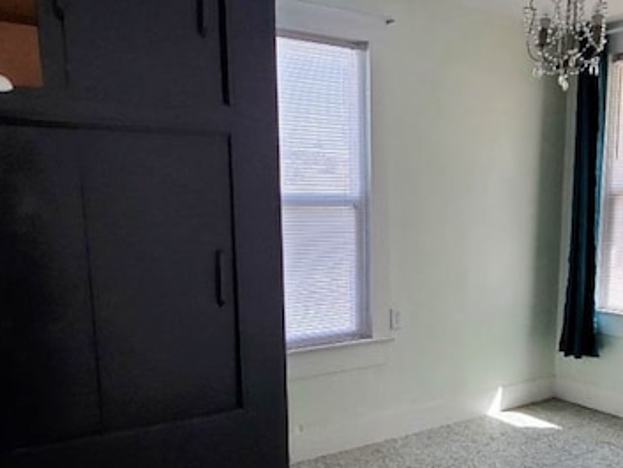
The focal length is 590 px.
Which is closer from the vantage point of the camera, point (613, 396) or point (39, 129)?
point (39, 129)

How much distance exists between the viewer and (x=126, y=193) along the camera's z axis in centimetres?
205

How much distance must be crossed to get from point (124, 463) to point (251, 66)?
4.97 feet

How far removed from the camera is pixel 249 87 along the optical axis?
2244 millimetres

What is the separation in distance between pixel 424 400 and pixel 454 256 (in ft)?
2.90

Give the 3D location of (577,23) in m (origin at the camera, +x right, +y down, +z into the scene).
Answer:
(0.84, -0.65, 1.95)

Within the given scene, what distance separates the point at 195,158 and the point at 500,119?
88.0 inches

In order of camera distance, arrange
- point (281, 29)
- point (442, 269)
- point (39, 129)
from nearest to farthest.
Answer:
point (39, 129) < point (281, 29) < point (442, 269)

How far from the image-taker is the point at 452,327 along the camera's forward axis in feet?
11.7

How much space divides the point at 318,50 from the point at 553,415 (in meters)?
2.65

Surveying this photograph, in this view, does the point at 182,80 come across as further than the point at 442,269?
No

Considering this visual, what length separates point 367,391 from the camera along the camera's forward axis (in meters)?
3.24

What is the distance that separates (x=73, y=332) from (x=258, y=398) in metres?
0.75

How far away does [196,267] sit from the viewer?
215 centimetres

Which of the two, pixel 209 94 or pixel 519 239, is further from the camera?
pixel 519 239

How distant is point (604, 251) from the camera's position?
3.71 m

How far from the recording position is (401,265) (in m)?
3.33

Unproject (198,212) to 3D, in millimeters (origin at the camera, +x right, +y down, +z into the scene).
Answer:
(-411, -70, 2159)

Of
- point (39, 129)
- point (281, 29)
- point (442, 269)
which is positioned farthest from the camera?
point (442, 269)

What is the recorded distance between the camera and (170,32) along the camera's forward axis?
2114mm

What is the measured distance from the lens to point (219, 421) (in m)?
2.19

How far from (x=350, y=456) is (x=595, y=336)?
5.97 feet

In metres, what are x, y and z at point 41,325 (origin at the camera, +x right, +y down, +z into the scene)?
(-0.89, 0.31, 1.91)
